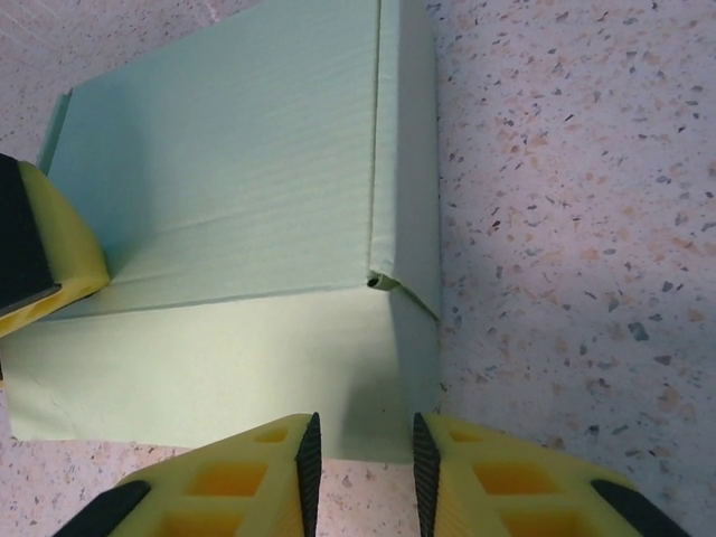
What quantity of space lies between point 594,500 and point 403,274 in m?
0.054

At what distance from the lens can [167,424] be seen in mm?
126

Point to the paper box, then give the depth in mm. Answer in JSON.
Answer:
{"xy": [223, 168], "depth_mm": 125}

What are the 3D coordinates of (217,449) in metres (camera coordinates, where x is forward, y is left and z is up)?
(0.073, 0.024, -0.030)

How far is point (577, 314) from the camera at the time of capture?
0.355 feet

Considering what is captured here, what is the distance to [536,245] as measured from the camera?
11.8 centimetres

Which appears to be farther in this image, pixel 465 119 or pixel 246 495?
pixel 465 119

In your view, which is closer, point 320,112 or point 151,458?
point 320,112

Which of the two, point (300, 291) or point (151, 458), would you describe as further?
point (151, 458)

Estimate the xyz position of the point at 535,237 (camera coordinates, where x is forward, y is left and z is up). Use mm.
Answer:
(119, -48, 10)

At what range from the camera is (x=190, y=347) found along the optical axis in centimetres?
11.6

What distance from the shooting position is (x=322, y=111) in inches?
4.53

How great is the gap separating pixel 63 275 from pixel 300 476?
7.6cm

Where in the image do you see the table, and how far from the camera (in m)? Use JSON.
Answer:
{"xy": [559, 168], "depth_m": 0.122}

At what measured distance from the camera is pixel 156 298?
0.121 meters

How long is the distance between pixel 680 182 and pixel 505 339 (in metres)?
0.058

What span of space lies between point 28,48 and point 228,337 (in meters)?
0.363

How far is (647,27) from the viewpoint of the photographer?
0.125 meters

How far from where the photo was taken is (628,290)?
0.345 feet
